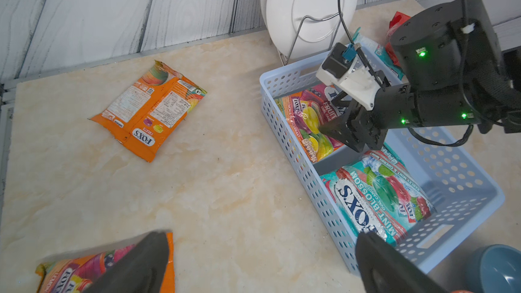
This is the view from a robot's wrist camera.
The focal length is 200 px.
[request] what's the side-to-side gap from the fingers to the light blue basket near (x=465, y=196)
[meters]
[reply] For the light blue basket near (x=465, y=196): 0.349 m to the right.
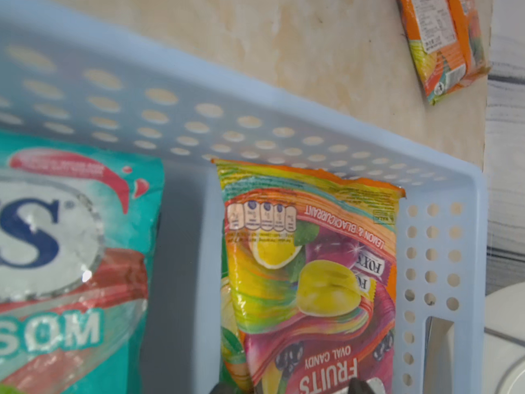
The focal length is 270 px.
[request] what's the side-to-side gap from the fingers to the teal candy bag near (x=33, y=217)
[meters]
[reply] For the teal candy bag near (x=33, y=217): 0.069 m to the left.
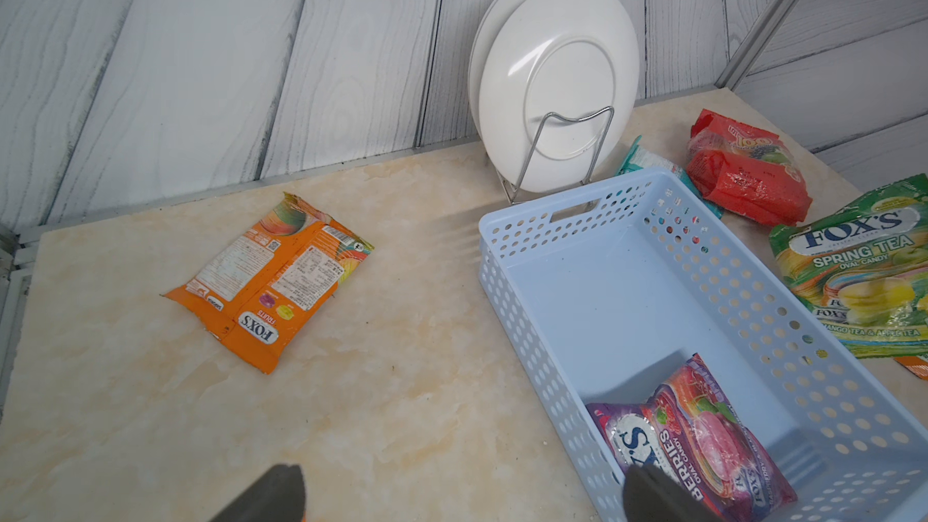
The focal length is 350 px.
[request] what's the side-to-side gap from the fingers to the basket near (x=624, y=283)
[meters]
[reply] For the basket near (x=624, y=283): 0.202 m to the right.
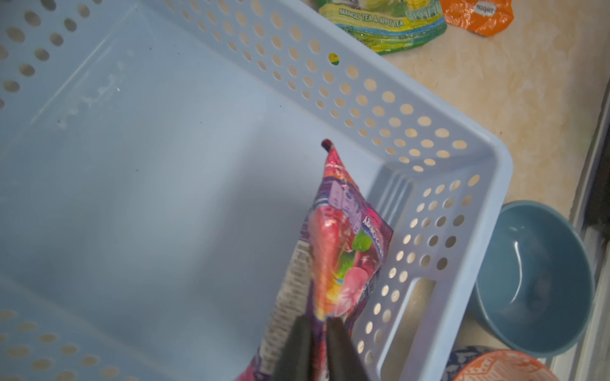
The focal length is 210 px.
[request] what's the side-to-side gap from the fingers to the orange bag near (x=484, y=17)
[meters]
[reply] For the orange bag near (x=484, y=17): 0.194 m to the right.
